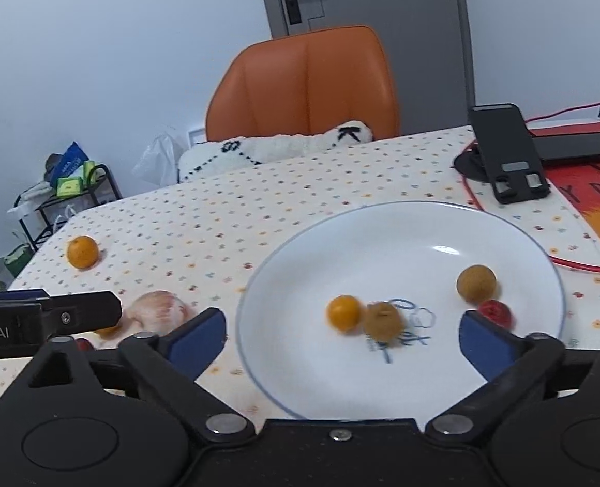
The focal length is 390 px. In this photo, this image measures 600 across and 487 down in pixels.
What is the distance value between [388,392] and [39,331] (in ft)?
0.612

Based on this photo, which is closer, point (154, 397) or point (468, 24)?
point (154, 397)

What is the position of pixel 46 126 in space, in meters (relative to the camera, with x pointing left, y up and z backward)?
(1.406, 0.606, -1.712)

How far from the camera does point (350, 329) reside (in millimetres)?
250

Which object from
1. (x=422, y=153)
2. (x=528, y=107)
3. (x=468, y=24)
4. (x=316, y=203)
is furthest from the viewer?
(x=468, y=24)

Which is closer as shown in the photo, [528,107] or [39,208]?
[528,107]

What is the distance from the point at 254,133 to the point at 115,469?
2.935 feet

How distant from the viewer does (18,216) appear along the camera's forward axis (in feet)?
5.656

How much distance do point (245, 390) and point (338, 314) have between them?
3.14 inches

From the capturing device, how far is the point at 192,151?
88.0cm

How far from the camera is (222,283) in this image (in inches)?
13.57

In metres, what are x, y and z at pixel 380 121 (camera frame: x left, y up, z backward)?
(-0.149, 0.229, -0.686)

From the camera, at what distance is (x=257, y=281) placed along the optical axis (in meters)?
0.274

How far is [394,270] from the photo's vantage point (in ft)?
0.953

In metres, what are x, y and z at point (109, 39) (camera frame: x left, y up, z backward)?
(0.936, 0.942, -1.490)

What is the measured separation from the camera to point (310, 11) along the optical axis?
143.9cm

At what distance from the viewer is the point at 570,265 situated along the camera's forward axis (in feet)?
0.796

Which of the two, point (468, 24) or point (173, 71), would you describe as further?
point (173, 71)

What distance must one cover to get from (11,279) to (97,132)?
1.226m

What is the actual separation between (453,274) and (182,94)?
5.578 feet

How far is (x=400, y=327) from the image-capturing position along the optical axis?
23.3 cm

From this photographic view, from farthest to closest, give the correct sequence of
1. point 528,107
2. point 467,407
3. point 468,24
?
point 468,24
point 528,107
point 467,407

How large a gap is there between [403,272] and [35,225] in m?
2.329
